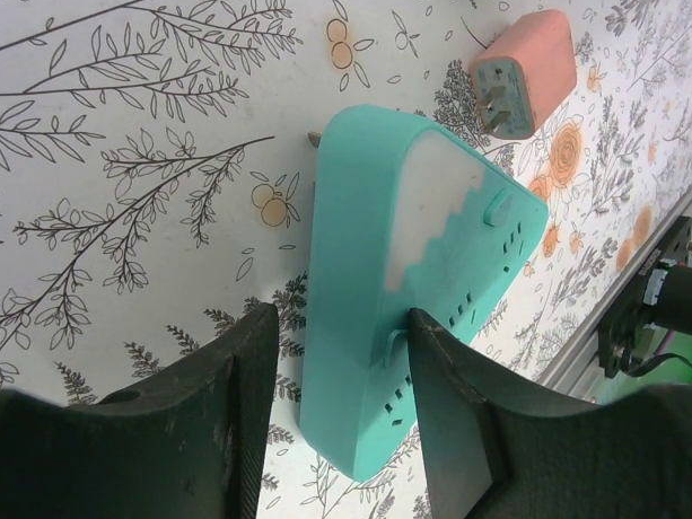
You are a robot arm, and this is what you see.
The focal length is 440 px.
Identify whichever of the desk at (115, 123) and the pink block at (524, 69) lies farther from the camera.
the pink block

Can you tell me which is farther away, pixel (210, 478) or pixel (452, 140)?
pixel (452, 140)

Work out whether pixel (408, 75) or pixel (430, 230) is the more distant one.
pixel (408, 75)

